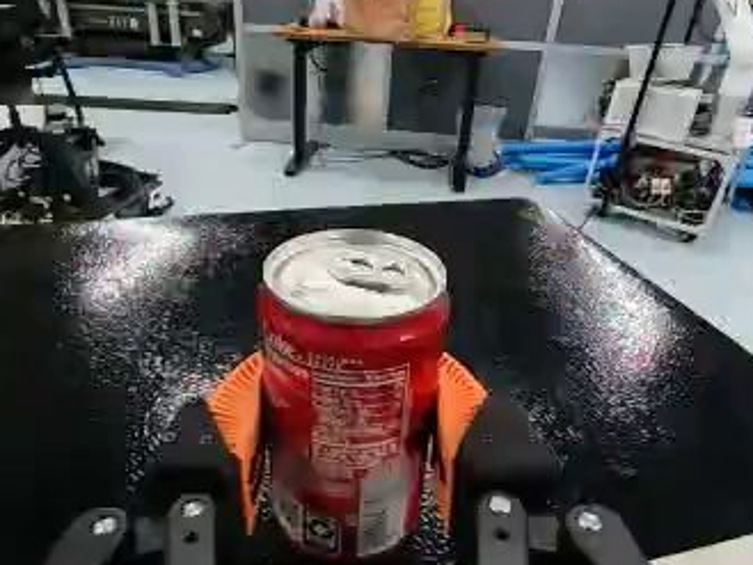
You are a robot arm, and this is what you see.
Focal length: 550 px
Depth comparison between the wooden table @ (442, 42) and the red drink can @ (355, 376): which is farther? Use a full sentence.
Between the wooden table @ (442, 42) and the red drink can @ (355, 376), the one lying at greater depth is the wooden table.
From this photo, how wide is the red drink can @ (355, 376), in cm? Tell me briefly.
The red drink can @ (355, 376) is approximately 5.0 cm in width.
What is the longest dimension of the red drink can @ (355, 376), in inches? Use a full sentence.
Based on the photo, the length of the red drink can @ (355, 376) is estimated at 4.3 in.
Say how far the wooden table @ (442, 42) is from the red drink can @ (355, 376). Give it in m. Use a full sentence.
The distance from the wooden table @ (442, 42) to the red drink can @ (355, 376) is 2.506 m.
